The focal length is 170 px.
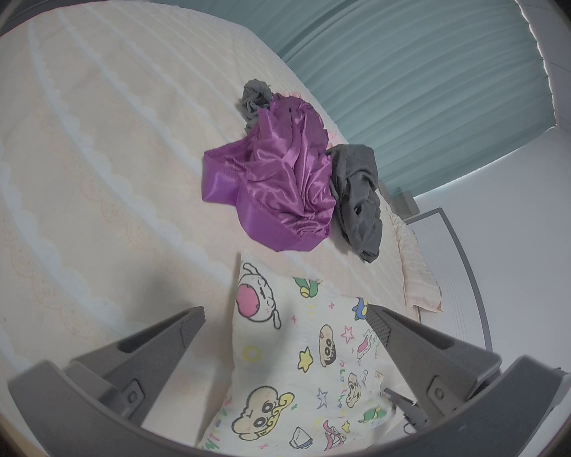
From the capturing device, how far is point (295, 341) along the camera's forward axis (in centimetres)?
12.4

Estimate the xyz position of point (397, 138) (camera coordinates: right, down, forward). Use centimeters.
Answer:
(96.3, -76.4, 121.1)

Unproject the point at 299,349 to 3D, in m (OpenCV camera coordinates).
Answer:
(0.011, 0.099, 0.124)

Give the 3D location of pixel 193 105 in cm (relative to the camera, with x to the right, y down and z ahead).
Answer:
(-12.6, -16.8, 18.6)

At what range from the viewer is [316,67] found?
975 mm

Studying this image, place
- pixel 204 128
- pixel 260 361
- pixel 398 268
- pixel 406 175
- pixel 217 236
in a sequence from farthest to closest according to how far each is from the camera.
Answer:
pixel 406 175 → pixel 398 268 → pixel 204 128 → pixel 217 236 → pixel 260 361

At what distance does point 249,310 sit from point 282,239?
3.68 inches

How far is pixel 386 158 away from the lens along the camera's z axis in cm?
136.9

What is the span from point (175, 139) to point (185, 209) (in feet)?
0.28

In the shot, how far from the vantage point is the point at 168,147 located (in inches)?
5.72

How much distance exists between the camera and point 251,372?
0.09 m

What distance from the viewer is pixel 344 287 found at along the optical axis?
0.31m

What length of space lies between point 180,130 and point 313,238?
0.21 meters

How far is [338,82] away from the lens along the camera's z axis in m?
1.02

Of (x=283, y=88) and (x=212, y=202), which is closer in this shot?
(x=212, y=202)

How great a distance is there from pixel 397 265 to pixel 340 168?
778mm

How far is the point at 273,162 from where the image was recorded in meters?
0.20

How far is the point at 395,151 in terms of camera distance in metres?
1.30

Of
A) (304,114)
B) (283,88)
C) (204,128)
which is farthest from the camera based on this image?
(283,88)

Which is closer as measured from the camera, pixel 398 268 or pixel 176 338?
pixel 176 338

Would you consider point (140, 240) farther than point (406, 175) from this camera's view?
No

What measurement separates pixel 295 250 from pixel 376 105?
1471 millimetres

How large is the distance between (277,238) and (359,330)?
18.0 cm
